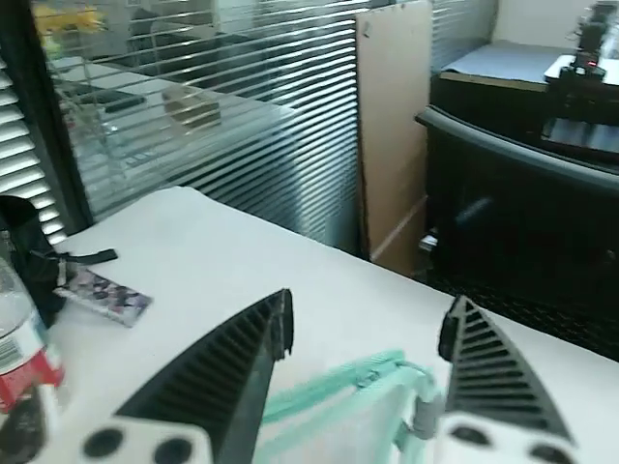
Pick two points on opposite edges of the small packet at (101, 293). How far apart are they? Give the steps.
True size ≈ 4.5 cm
Edge pixels: (93, 311), (108, 279)
Size in the image = √((108 − 93)² + (311 − 279)²) = 35 px
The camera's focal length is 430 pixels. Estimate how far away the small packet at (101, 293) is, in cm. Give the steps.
Depth = focal length × true size / size in the image = 430 × 4.5 / 35 = 55.3 cm
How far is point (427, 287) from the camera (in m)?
0.57
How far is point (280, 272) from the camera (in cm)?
60.4
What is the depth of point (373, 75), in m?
1.11
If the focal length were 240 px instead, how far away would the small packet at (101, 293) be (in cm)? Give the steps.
Depth = focal length × true size / size in the image = 240 × 4.5 / 35 = 30.9 cm
